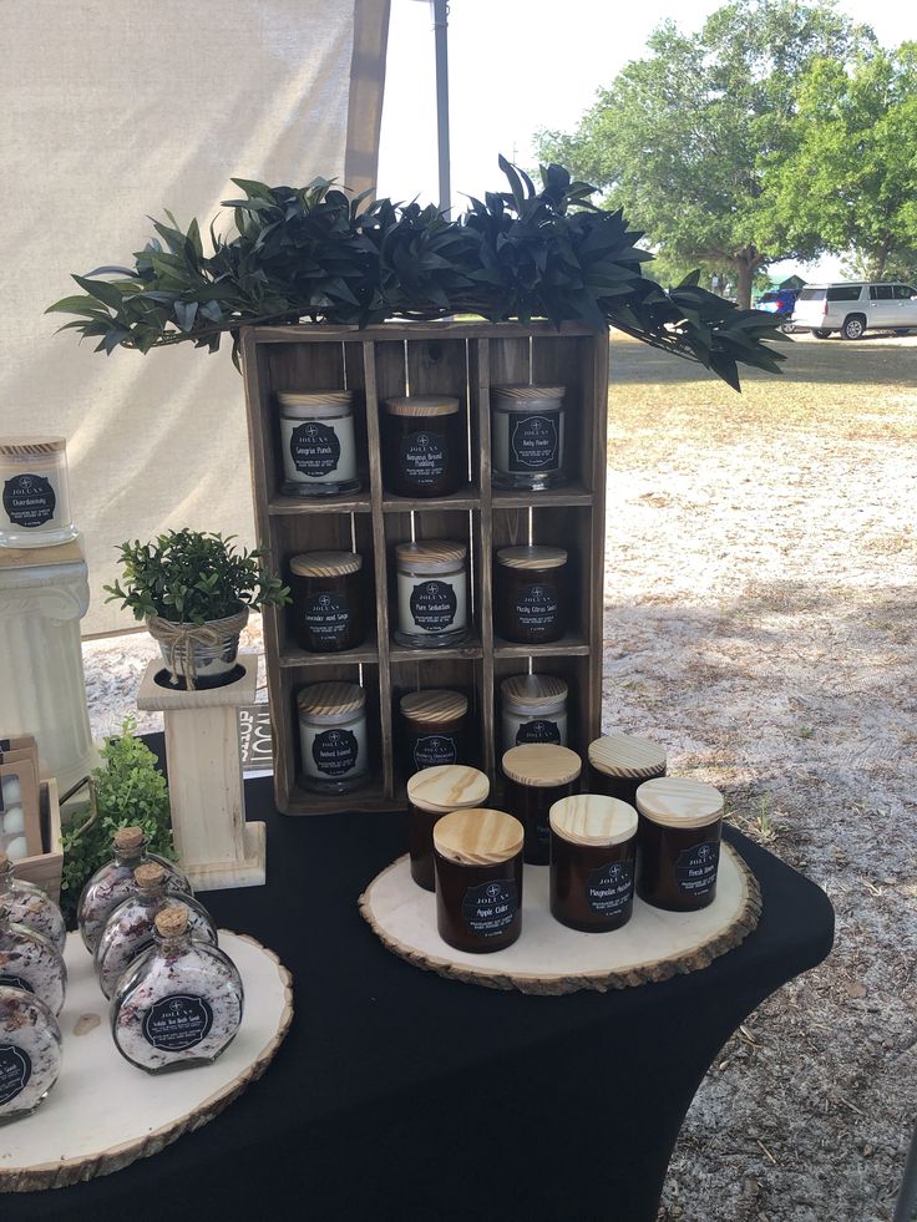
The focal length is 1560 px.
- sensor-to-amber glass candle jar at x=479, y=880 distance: 1.2m
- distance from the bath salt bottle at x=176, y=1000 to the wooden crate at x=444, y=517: 0.6m
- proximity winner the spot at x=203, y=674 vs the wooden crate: the spot at x=203, y=674
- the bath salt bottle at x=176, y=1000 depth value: 1.1m
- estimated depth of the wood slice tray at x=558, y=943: 1.2m
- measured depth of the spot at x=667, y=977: 1.2m
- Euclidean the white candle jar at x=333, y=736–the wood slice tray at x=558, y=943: 0.3m
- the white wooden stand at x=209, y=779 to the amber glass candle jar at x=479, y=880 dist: 0.3m
